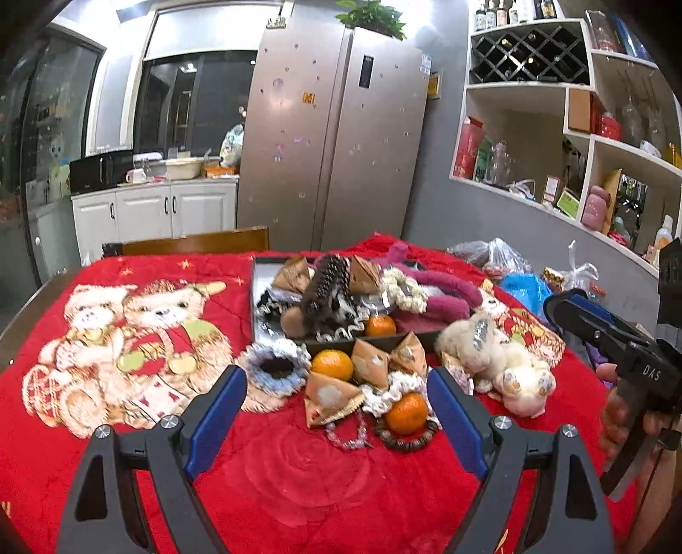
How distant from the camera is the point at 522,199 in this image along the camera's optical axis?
2.412 feet

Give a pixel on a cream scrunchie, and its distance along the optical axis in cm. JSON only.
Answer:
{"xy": [403, 290], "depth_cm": 32.9}

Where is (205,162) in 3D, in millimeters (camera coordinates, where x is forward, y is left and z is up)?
(1502, 907, 919)

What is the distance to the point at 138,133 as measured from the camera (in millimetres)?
1344

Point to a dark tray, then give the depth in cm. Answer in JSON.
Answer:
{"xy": [260, 298], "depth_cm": 35.1}

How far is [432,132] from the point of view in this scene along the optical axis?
1152 mm

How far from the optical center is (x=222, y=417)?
83mm

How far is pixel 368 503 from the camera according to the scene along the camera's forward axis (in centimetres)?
15.1

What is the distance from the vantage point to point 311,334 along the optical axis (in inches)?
12.04

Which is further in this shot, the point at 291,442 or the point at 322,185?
the point at 322,185

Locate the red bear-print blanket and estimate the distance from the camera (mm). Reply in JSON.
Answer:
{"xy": [128, 341], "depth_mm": 242}

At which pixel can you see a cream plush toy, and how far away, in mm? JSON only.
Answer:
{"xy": [499, 362], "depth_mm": 256}

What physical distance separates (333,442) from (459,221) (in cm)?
115.4

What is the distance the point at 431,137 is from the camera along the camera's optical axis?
46.08 inches

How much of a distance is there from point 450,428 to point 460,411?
0.010 metres

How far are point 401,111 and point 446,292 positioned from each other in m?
1.159

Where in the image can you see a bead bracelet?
(405, 445)

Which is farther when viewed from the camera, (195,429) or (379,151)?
(379,151)

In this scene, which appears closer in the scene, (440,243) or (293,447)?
(293,447)

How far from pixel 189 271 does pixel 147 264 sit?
4.17 inches

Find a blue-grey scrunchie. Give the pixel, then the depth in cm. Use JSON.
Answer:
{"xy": [275, 369], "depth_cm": 24.8}

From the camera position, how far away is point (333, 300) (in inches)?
11.64

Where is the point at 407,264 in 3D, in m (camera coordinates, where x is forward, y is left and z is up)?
(0.496, -0.140, 0.058)
